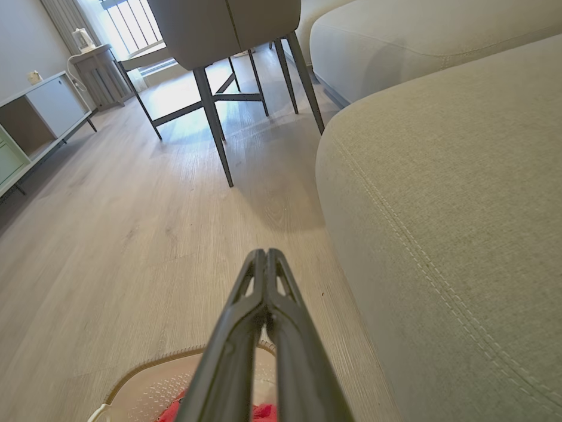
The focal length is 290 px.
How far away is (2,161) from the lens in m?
1.523

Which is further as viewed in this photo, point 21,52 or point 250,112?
point 21,52

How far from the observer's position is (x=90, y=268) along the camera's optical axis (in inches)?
38.38

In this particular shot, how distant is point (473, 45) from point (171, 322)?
872 mm

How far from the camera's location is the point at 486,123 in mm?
310

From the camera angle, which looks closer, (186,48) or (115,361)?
(115,361)

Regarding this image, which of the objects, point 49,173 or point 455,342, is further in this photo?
point 49,173

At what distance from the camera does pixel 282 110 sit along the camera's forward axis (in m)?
1.538

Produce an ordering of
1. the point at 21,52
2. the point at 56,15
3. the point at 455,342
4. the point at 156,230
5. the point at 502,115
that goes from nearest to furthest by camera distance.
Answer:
1. the point at 455,342
2. the point at 502,115
3. the point at 156,230
4. the point at 21,52
5. the point at 56,15

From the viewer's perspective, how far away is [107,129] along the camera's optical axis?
2.477 metres

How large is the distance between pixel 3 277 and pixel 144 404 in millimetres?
1103

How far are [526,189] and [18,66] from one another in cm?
337.7

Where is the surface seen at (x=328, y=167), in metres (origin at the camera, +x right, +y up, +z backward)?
(0.069, 0.064, -0.436)

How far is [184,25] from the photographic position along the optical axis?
798 mm

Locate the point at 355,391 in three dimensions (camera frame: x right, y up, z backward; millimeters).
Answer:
(120, -293, -487)

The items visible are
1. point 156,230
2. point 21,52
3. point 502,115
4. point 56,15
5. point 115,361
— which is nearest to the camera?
point 502,115

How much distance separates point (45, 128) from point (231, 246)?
76.66 inches

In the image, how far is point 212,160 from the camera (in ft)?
4.383

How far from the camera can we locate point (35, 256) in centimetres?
115.4

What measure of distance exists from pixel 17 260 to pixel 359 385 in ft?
4.679

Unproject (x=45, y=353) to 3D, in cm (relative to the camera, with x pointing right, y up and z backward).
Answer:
(-62.3, -37.8, -73.4)

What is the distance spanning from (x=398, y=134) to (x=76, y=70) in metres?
3.774

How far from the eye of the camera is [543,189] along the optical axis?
230 millimetres
